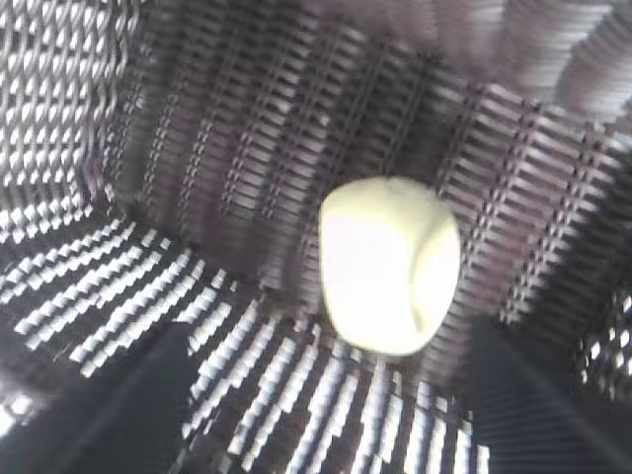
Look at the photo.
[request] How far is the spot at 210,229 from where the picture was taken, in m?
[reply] 0.256 m
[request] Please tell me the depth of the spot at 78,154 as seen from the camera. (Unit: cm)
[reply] 25.5 cm
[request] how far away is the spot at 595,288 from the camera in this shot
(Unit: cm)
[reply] 20.2 cm
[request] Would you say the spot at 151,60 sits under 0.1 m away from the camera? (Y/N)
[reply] N
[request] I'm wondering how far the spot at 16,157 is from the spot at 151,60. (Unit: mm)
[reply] 75 mm
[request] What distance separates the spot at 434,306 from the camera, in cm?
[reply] 21.1 cm
